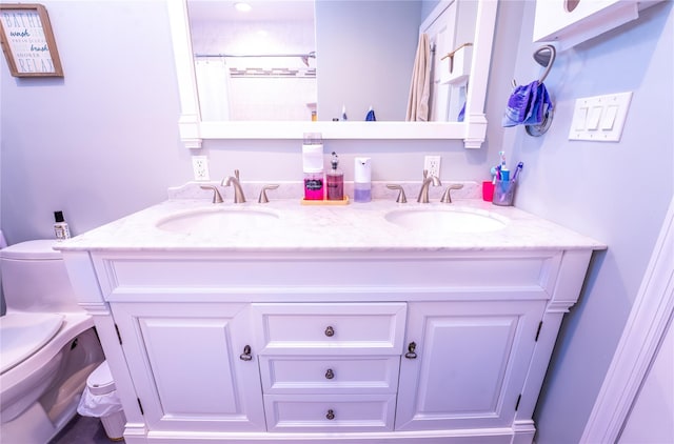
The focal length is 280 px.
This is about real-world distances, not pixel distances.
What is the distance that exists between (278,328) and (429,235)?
0.52 meters

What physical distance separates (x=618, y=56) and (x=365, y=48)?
2.59 feet

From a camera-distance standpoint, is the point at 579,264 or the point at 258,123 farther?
the point at 258,123

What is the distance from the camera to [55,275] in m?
1.15

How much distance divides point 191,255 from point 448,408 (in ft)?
3.17

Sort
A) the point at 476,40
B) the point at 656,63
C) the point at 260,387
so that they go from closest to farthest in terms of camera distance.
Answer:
the point at 656,63
the point at 260,387
the point at 476,40

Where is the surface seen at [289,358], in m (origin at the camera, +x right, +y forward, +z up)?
(-0.15, 0.88, -0.43)

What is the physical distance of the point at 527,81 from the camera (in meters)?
1.05

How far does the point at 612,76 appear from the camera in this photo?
716mm

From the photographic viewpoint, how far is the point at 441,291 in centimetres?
79

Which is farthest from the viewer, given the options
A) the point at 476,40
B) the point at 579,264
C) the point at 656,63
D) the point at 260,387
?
the point at 476,40

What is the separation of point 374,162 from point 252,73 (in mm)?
606

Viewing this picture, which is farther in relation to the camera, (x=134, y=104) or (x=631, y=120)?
(x=134, y=104)

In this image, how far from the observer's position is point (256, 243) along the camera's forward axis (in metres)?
0.73

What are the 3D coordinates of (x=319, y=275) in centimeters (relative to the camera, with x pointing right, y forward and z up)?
(-5, 78, -15)

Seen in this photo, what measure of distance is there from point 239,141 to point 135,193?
515 mm

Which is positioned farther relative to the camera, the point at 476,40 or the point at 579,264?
the point at 476,40

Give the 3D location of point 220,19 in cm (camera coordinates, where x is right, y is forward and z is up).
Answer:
(-45, 108, 78)

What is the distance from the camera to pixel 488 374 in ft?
2.96

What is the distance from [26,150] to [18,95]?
0.21 metres

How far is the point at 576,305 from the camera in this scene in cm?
84

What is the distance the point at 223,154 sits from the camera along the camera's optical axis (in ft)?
3.94

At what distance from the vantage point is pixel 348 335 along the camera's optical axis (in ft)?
2.77
